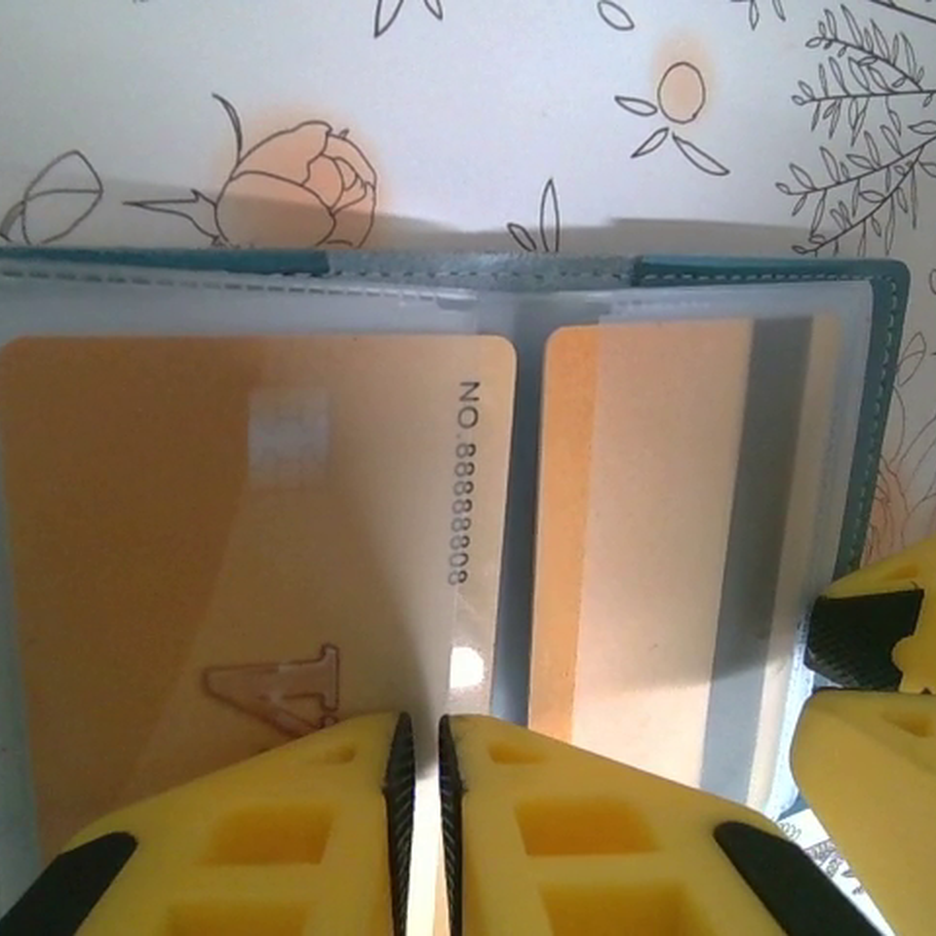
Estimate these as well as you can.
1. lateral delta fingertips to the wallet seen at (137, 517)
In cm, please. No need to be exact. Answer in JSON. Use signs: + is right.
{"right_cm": -3}
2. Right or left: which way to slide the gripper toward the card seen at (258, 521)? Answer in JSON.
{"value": "left"}
